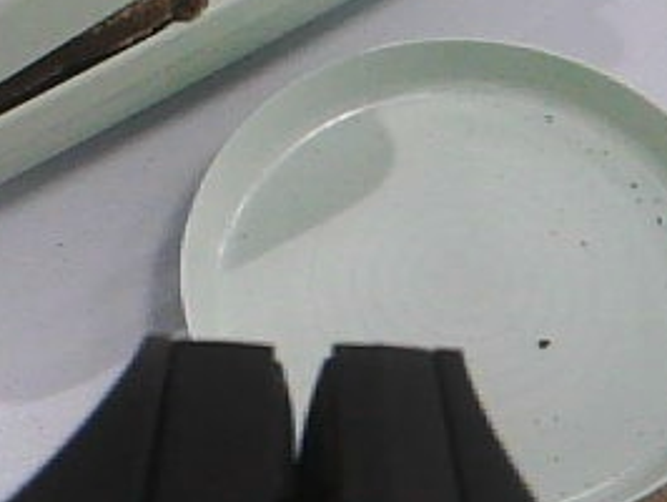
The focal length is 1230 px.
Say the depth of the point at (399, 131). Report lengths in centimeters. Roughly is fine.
44 cm.

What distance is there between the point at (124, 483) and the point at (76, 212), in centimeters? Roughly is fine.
35 cm.

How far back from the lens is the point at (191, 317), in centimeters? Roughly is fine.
39 cm.

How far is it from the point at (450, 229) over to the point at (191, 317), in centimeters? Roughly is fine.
10 cm.

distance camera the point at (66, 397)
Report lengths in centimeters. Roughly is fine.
40 cm.

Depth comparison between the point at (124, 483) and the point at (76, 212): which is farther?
The point at (76, 212).

